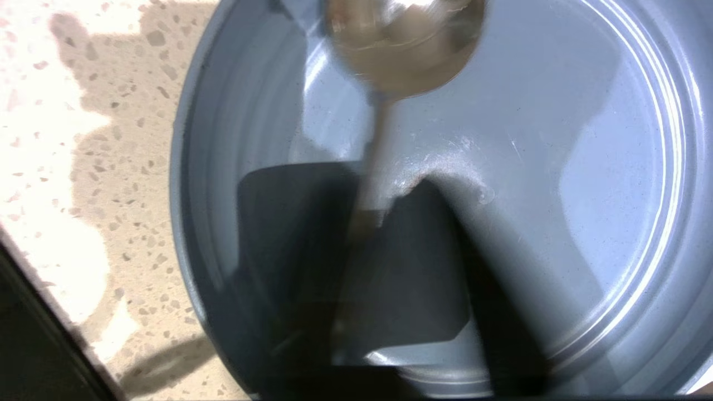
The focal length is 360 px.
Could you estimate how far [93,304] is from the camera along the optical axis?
0.126 meters

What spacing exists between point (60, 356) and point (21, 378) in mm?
13

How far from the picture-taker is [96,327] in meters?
0.128

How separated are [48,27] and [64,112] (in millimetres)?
25

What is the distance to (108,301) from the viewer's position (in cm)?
12.6

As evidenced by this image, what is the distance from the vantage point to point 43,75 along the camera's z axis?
0.110 meters

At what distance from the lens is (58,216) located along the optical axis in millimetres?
119

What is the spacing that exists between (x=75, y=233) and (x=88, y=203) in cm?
1.3

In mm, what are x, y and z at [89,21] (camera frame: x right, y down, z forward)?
(-78, -55, 106)

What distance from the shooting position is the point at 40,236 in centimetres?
12.1

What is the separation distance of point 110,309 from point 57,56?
3.32 inches

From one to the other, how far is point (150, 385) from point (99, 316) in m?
0.032

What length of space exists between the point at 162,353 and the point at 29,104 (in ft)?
0.304

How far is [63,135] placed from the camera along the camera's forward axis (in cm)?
11.4

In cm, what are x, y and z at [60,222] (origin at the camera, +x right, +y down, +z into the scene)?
(-9.8, 0.5, 12.0)

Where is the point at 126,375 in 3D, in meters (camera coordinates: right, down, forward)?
(-0.084, 0.062, 0.132)

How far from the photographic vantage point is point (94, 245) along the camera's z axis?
0.121 m

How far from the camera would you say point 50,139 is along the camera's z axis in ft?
0.375
